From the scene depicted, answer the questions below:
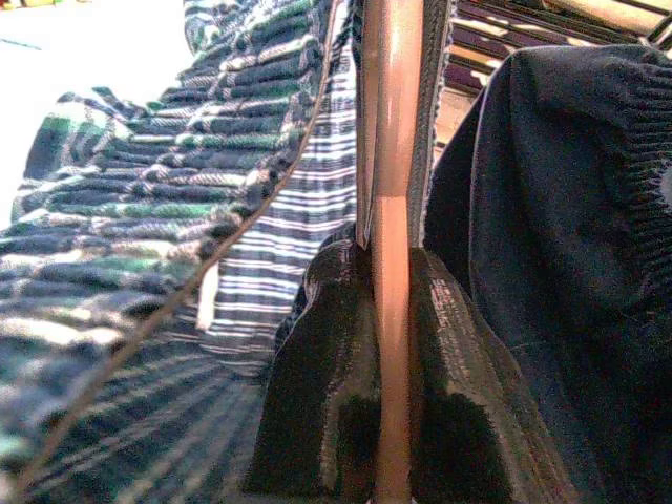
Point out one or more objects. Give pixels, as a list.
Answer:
- pink hanger [390, 209]

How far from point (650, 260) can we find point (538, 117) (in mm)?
94

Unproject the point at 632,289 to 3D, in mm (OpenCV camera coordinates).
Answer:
(144, 21, 207)

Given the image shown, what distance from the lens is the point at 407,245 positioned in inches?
2.85

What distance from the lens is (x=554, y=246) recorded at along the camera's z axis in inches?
9.09

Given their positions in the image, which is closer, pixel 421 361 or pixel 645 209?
pixel 421 361

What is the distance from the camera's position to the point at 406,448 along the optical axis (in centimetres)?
6.4

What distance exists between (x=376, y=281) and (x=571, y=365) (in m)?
0.215

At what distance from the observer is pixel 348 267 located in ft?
0.232

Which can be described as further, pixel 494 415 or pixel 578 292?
pixel 578 292

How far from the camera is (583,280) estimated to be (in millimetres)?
220

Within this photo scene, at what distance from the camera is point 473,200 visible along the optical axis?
0.271 metres

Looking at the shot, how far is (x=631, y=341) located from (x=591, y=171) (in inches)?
3.49

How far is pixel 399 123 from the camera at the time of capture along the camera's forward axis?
76mm

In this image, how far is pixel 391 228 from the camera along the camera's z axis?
0.237 feet

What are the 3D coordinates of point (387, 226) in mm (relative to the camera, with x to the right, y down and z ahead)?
(8, -3, 72)
